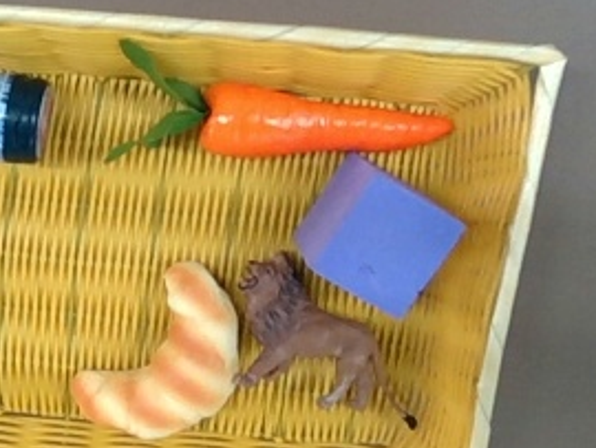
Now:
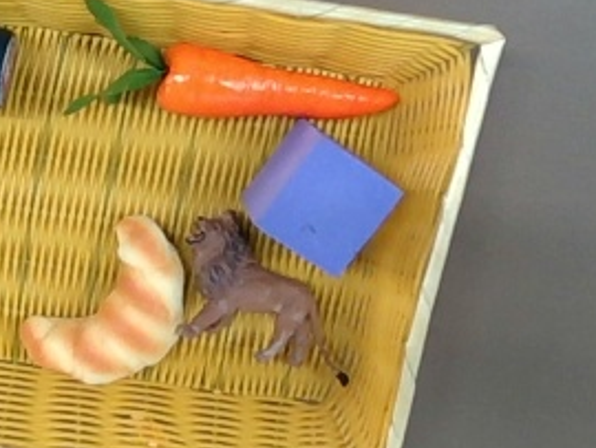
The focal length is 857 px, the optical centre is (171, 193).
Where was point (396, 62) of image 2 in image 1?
[449, 88]
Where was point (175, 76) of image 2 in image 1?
[218, 117]
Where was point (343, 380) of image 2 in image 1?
[411, 423]
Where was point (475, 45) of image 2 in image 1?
[534, 66]
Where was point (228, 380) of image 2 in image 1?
[289, 427]
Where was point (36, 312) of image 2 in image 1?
[86, 366]
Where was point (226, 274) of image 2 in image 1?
[282, 319]
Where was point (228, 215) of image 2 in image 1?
[280, 256]
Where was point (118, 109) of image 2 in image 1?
[159, 153]
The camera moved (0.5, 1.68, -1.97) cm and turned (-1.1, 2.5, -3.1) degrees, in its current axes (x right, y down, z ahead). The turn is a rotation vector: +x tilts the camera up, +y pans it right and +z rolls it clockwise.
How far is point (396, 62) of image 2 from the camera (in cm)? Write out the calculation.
In image 1: (449, 88)
Lens distortion: small
Corrected for the turn = (449, 88) rotated by (1.1, -2.5, 3.1) degrees = (414, 87)
Disparity in y = 87 - 62 = 25 px
Pixels from centre = 87 - 193 = -106 px
Depth = (focal length * move down - pixels from centre * move ahead) / disparity = (857 * 1.68 - (-106) * (-1.97)) / 25 = (1439.76 - 208.82) / 25 = 1230.94 / 25 = 49.2 cm
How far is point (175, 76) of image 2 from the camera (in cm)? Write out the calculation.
In image 1: (218, 117)
Lens distortion: small
Corrected for the turn = (218, 117) rotated by (1.1, -2.5, 3.1) degrees = (185, 102)
Disparity in y = 102 - 76 = 26 px
Pixels from centre = 102 - 193 = -91 px
Depth = (focal length * move down - pixels from centre * move ahead) / disparity = (857 * 1.68 - (-91) * (-1.97)) / 26 = (1439.76 - 179.27) / 26 = 1260.49 / 26 = 48.5 cm
